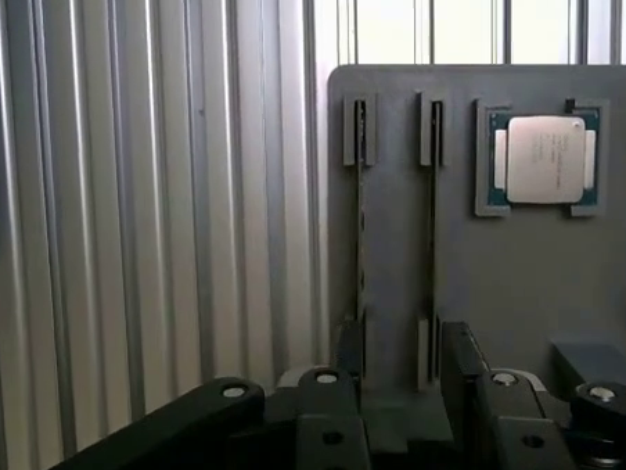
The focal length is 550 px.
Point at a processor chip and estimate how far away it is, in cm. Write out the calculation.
Position in the image: (547, 161)
Edge pixels: (546, 117), (546, 203)
Apparent size = 203 - 117 = 86 px
Real size: about 4.2 cm
Distance = focal length * real size / apparent size = 550 * 4.2 / 86 = 26.9 cm
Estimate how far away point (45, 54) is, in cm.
28.7
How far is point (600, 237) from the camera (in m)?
0.28
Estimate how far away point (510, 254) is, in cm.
28.1
